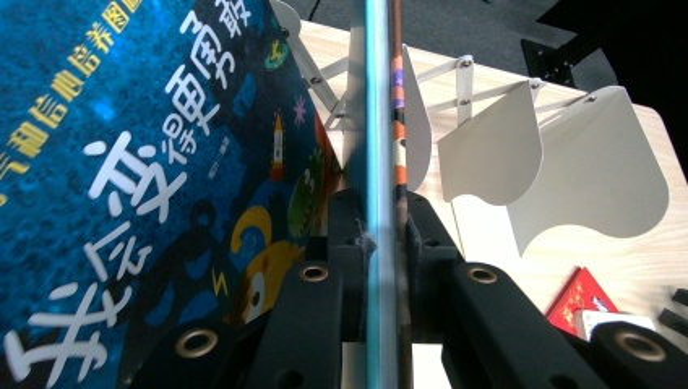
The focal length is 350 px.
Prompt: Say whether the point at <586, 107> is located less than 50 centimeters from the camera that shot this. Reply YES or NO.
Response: YES.

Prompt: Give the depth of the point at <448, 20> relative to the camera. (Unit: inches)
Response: 64.1 inches.

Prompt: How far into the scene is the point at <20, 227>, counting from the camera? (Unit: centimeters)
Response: 8.9 centimeters.

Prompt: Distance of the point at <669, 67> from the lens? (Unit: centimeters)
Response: 140.7 centimeters.

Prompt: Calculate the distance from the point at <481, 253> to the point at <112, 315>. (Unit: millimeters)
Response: 389 millimeters.

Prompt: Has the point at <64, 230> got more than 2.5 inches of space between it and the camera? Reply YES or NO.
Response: YES.

